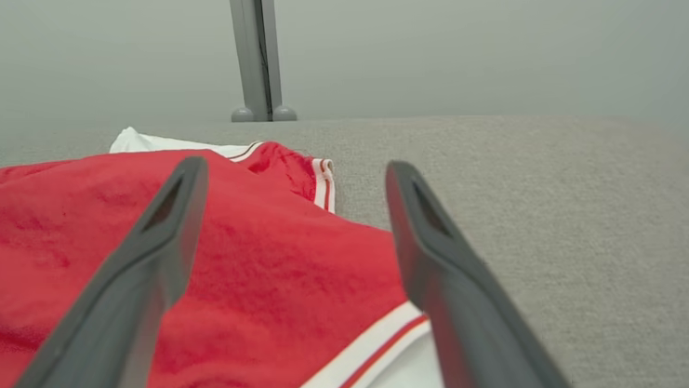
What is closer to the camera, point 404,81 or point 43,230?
point 43,230

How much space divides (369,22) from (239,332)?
560 mm

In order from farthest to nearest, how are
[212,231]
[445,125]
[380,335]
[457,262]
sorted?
[445,125], [212,231], [380,335], [457,262]

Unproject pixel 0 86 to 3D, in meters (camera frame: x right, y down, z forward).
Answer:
(-0.604, -0.187, 0.727)

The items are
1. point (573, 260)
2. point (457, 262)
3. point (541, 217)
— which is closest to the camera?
point (457, 262)

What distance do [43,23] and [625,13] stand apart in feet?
2.903

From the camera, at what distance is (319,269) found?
0.228m

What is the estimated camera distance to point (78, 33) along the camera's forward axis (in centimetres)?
67.3

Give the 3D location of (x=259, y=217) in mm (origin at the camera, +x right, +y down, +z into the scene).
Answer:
(-46, 12, 247)

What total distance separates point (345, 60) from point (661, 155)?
44.1 cm

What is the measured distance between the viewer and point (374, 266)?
0.226 m

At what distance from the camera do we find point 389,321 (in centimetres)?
21.1

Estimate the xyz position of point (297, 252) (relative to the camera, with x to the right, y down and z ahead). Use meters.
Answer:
(-0.024, 0.029, 0.233)

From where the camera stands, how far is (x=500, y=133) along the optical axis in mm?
426

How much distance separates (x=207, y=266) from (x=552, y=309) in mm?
184

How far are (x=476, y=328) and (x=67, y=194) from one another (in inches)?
10.49

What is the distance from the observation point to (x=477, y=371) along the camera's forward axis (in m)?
0.069

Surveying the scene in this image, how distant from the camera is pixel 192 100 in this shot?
2.441 ft

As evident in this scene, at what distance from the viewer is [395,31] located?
67.6cm

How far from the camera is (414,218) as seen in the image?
0.306 feet

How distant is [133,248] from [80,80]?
0.789 metres

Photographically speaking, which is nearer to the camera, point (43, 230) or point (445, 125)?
point (43, 230)
